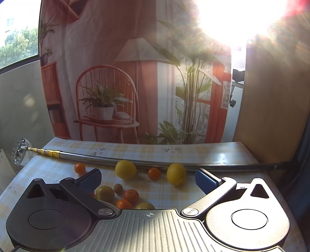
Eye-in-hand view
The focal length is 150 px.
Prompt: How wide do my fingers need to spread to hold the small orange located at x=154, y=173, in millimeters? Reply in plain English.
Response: The small orange located at x=154, y=173 has a width of 37mm.

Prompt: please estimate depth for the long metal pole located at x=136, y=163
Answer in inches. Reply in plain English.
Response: The depth of the long metal pole located at x=136, y=163 is 16.9in.

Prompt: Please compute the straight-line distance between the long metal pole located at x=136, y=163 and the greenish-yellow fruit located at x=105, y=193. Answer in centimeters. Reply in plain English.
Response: distance from the long metal pole located at x=136, y=163 to the greenish-yellow fruit located at x=105, y=193 is roughly 14.3cm

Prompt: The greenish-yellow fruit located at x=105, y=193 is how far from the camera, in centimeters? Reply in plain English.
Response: In camera coordinates, the greenish-yellow fruit located at x=105, y=193 has a depth of 31.3cm.

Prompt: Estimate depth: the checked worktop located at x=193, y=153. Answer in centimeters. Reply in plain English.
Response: The checked worktop located at x=193, y=153 appears at a camera distance of 50.8cm.

